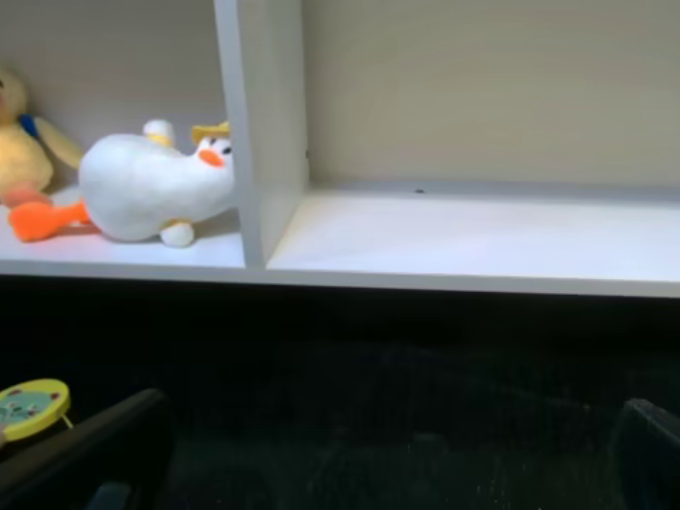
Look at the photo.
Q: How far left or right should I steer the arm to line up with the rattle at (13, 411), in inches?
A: left: 9.5 in
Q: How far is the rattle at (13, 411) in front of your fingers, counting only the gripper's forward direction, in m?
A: 0.130 m
